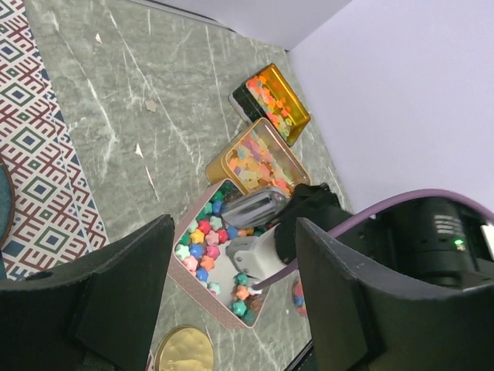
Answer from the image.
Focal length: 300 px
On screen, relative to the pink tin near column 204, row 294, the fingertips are higher.
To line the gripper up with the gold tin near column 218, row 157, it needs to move 5cm left.
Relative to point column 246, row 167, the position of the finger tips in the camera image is lower.
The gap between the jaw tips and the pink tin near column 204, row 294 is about 31cm.
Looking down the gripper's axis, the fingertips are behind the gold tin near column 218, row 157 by 30cm.
